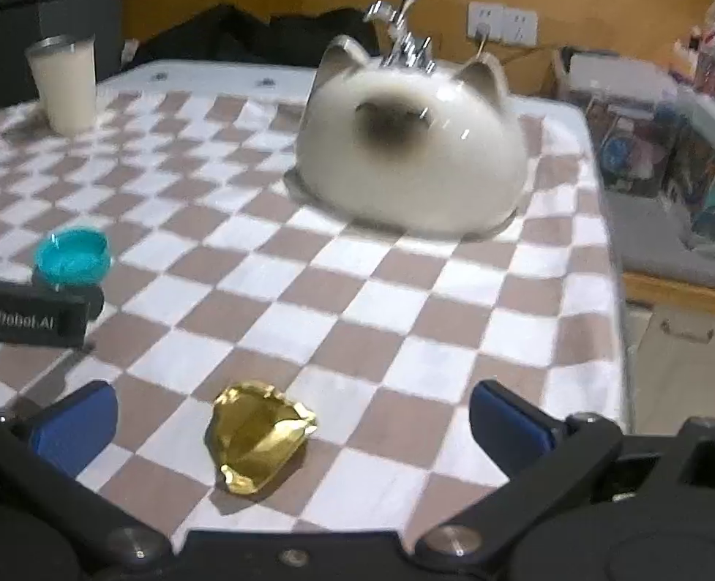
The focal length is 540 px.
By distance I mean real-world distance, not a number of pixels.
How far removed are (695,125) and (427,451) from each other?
0.856 meters

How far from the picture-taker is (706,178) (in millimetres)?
736

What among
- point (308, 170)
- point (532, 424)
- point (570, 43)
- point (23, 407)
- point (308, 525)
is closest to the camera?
point (532, 424)

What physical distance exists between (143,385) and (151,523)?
7.7cm

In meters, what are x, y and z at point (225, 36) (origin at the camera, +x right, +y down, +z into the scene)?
(-0.268, -0.529, 1.027)

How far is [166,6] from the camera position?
1333mm

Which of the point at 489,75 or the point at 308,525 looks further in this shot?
the point at 489,75

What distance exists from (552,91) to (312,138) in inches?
34.24

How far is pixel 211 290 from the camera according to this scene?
0.306m

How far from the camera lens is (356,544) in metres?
0.059

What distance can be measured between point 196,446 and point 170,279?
0.418 ft

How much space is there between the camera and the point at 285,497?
19.9 cm

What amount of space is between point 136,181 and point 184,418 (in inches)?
10.35

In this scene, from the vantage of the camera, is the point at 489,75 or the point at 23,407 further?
the point at 489,75

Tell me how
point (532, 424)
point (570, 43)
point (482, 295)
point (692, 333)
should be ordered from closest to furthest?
point (532, 424) → point (482, 295) → point (692, 333) → point (570, 43)

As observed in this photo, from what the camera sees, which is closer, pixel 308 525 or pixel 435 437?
pixel 308 525

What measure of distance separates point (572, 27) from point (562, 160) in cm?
89.7

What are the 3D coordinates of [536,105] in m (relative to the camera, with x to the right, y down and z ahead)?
(0.238, -0.237, 0.658)

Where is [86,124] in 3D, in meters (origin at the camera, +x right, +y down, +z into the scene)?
(-0.295, -0.181, 0.523)

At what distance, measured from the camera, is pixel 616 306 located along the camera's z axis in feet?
0.974

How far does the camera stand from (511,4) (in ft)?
3.636

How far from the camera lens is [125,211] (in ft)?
1.242

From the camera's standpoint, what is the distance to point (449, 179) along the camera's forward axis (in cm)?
34.3
